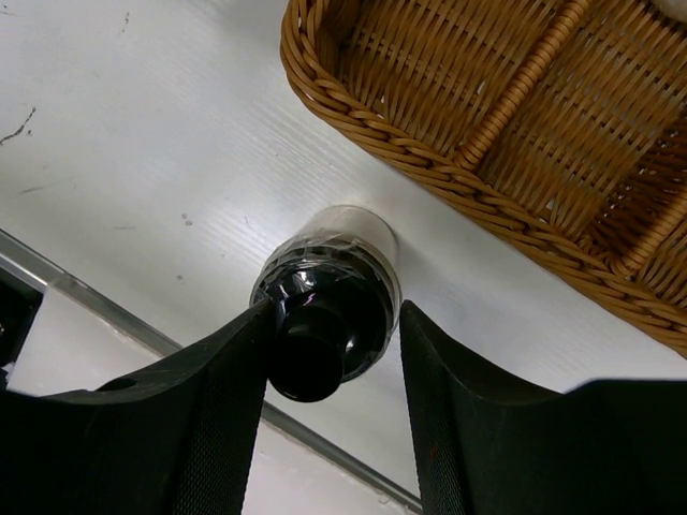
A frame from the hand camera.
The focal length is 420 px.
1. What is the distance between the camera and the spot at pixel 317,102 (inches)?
About 7.3 inches from the camera.
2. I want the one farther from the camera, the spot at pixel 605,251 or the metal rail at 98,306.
The metal rail at 98,306 is further.
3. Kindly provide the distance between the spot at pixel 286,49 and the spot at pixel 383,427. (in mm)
It's about 244 millimetres.
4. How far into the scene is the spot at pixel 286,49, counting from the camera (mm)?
It's 181 millimetres away.
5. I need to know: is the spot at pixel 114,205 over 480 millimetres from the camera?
Nope
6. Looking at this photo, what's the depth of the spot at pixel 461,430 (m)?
Around 0.061 metres.
